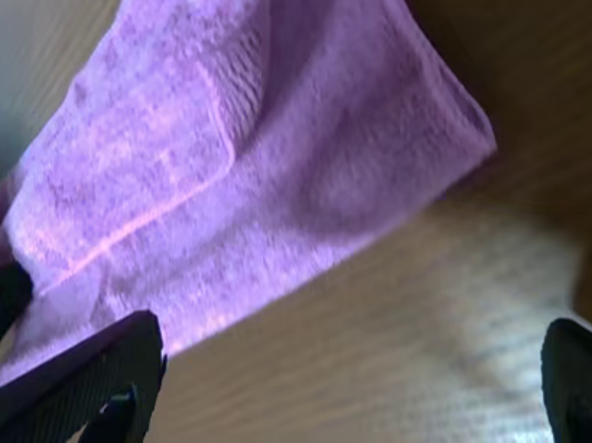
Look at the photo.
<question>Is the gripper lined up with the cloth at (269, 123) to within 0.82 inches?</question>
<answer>No</answer>
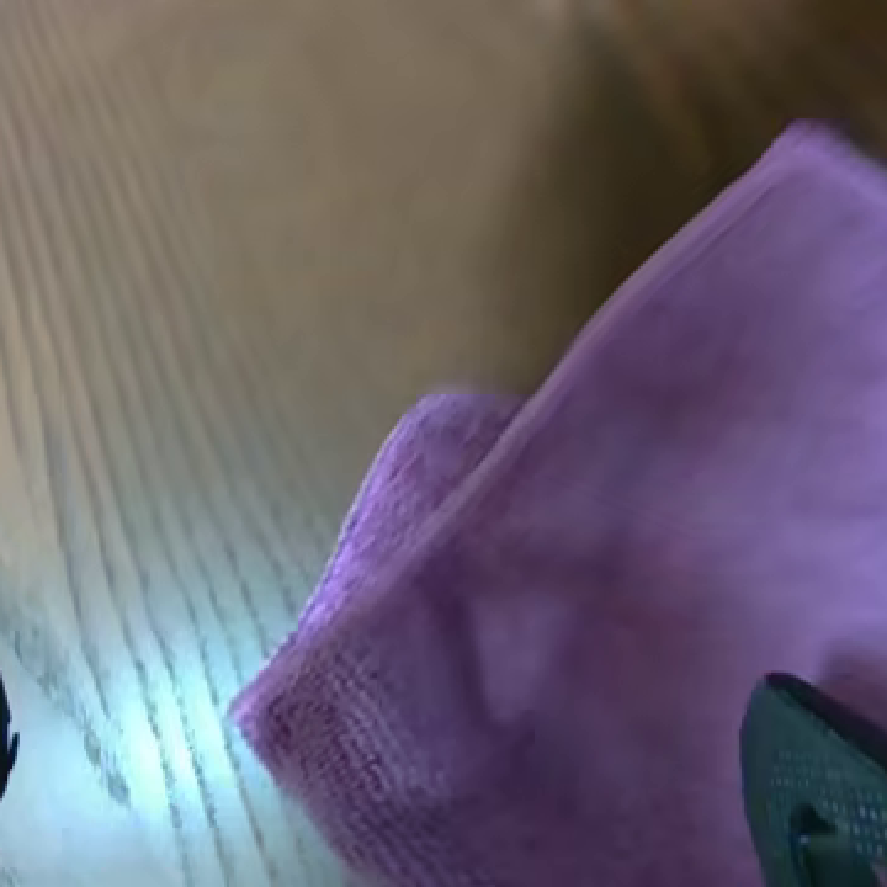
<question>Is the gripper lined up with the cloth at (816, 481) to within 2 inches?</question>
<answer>No</answer>
